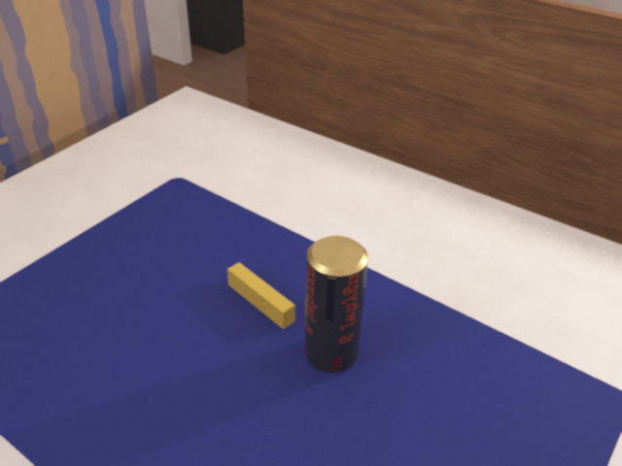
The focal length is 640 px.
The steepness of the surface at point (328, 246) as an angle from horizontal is 0 degrees.
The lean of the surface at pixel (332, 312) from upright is 0 degrees.
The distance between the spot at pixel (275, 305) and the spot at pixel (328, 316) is 101 millimeters.
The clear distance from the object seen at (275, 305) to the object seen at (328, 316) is 30 millimeters.
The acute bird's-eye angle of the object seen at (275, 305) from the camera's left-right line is 46 degrees.
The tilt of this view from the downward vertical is 51 degrees.
